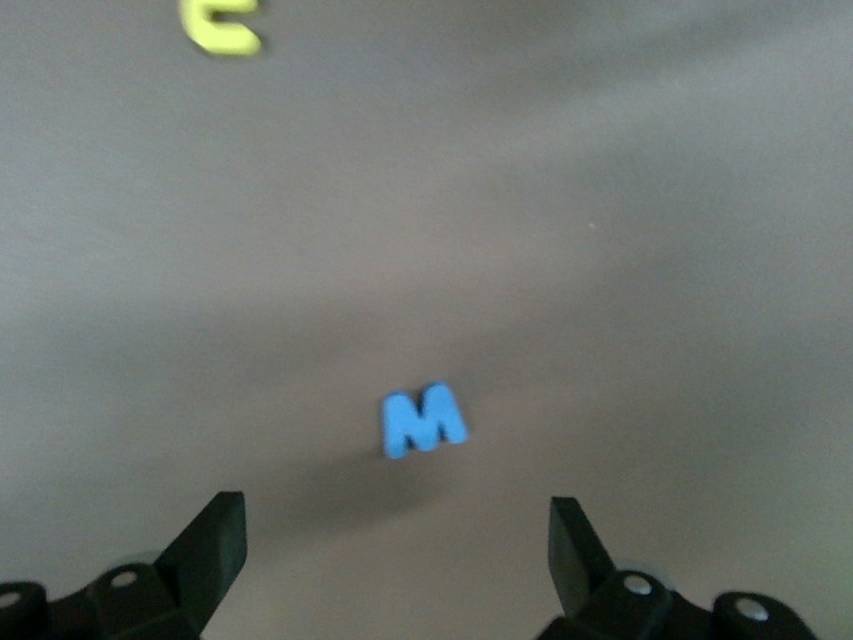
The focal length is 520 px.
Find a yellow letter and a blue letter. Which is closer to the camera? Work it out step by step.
Yellow letter: pixel (220, 39), depth ~ 18.6 cm
Blue letter: pixel (409, 427), depth ~ 23.5 cm
Compare the depths: 18.6 < 23.5
Closer: yellow letter
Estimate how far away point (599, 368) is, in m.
0.250
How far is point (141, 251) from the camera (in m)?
0.207
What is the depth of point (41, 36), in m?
0.185
